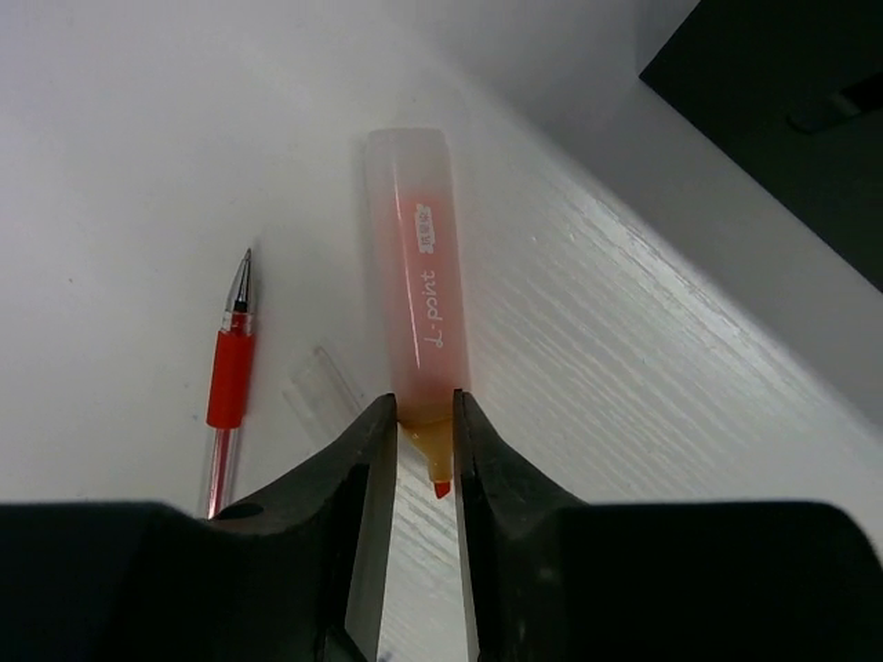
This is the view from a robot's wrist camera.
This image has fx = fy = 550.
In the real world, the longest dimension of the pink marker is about 0.110 m.
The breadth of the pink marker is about 0.022 m.
